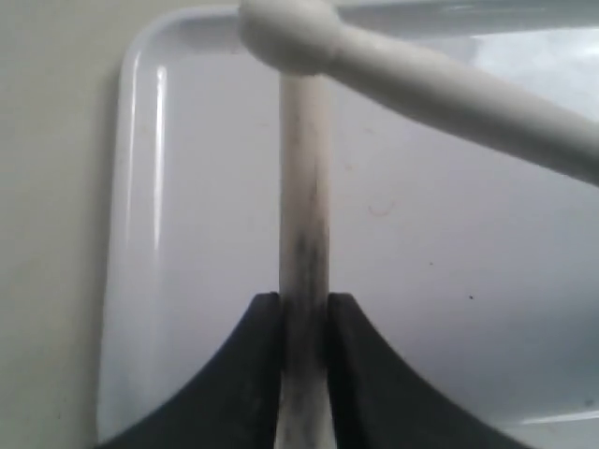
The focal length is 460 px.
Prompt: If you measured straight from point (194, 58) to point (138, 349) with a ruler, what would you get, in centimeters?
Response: Roughly 12.2 centimeters.

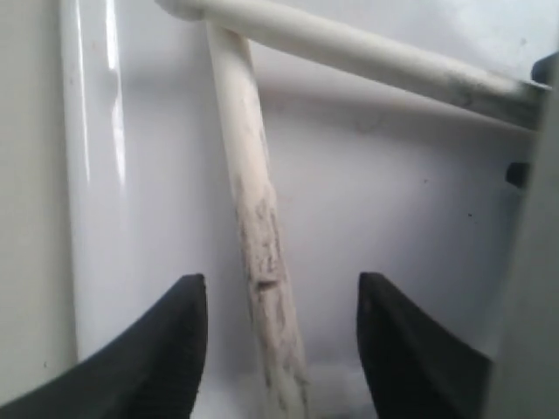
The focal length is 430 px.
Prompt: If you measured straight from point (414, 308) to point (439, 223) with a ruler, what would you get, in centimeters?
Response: Roughly 6.3 centimeters.

